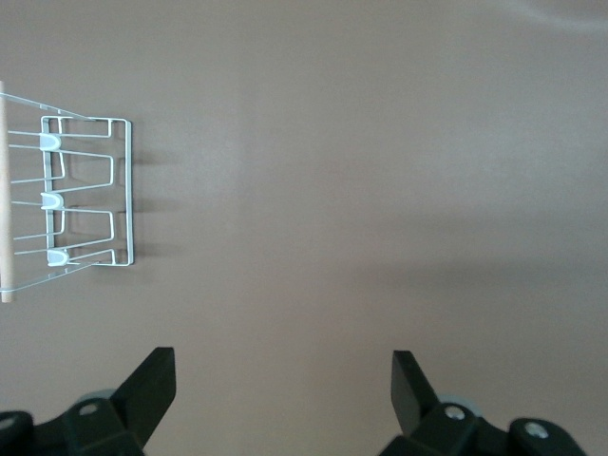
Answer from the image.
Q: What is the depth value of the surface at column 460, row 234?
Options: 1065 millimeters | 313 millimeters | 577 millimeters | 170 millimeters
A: 577 millimeters
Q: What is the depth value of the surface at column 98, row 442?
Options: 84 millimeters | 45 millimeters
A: 84 millimeters
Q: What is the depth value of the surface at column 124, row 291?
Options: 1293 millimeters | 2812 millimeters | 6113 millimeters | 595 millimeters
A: 595 millimeters
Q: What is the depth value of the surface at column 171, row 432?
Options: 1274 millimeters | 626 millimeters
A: 626 millimeters
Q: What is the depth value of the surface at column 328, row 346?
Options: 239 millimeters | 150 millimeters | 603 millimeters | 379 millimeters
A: 603 millimeters
